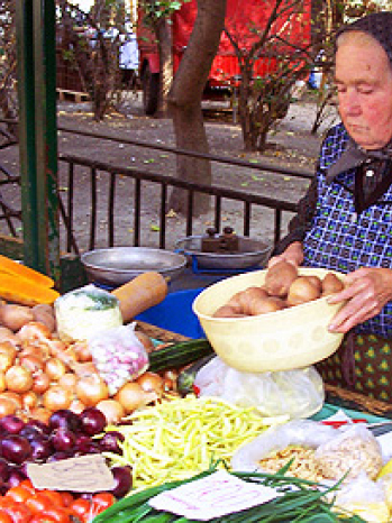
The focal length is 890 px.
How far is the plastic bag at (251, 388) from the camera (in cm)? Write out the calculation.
Edges: (194, 382), (325, 395)
Physical span ≈ 37.3 cm
Span in the image = sqrt((325 - 194)^2 + (395 - 382)^2) = 132 px
Distance = focal length * physical span / span in the image = 890 * 37.3 / 132 = 251.5 cm
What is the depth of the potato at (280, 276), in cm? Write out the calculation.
Edges: (291, 262), (270, 294)
Physical span ≈ 10.5 cm
Span in the image = sqrt((291 - 270)^2 + (294 - 262)^2) = 38 px
Distance = focal length * physical span / span in the image = 890 * 10.5 / 38 = 245.9 cm
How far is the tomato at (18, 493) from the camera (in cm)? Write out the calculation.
Edges: (9, 489), (25, 501)
Physical span ≈ 4.8 cm
Span in the image = sqrt((25 - 9)^2 + (501 - 489)^2) = 20 px
Distance = focal length * physical span / span in the image = 890 * 4.8 / 20 = 213.6 cm
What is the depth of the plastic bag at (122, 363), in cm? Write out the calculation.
Edges: (105, 329), (131, 381)
Physical span ≈ 17.9 cm
Span in the image = sqrt((131 - 105)^2 + (381 - 329)^2) = 58 px
Distance = focal length * physical span / span in the image = 890 * 17.9 / 58 = 274.7 cm
